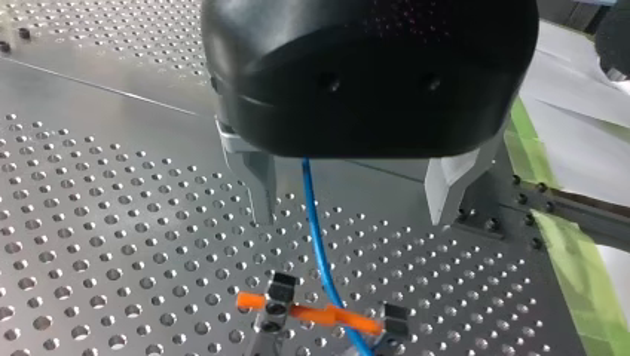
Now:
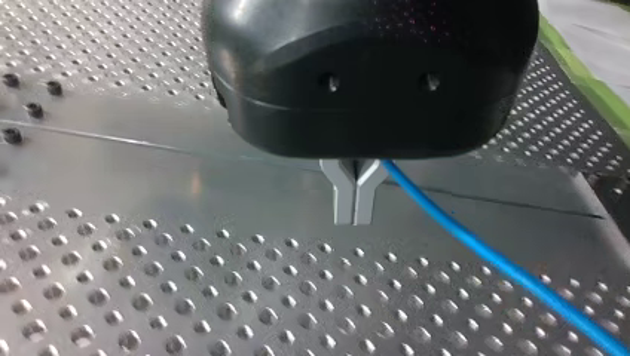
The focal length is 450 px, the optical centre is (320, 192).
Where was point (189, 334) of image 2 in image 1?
[64, 200]
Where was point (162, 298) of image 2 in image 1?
[53, 177]
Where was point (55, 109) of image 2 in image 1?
[21, 47]
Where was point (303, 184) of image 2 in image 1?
[196, 126]
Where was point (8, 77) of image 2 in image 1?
out of view
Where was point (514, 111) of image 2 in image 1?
hidden
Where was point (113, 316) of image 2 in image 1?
[15, 181]
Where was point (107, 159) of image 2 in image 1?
[48, 86]
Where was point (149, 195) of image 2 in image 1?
[70, 113]
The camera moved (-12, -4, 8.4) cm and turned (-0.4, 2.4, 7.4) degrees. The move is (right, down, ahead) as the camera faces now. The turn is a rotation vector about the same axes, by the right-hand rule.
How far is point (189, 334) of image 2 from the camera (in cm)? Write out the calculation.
Match in image 1: (64, 200)
Lens distortion: small
Corrected for the turn = (64, 200) rotated by (0.4, -2.4, -7.4) degrees = (42, 232)
Shift in x = 42 − 189 = -147 px
Pixels from centre = 42 − 320 = -278 px
Depth = (focal length × move right − pixels from centre × move ahead) / shift = (450 × (-12) − (-278) × 8.4) / (-147) = (-5400 − (-2335.2)) / (-147) = -3064.8 / (-147) = 20.8 cm
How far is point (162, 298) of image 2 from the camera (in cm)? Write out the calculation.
Match in image 1: (53, 177)
Lens distortion: small
Corrected for the turn = (53, 177) rotated by (0.4, -2.4, -7.4) degrees = (27, 210)
Shift in x = 27 − 162 = -135 px
Pixels from centre = 27 − 320 = -293 px
Depth = (focal length × move right − pixels from centre × move ahead) / shift = (450 × (-12) − (-293) × 8.4) / (-135) = (-5400 − (-2461.2)) / (-135) = -2938.8 / (-135) = 21.8 cm
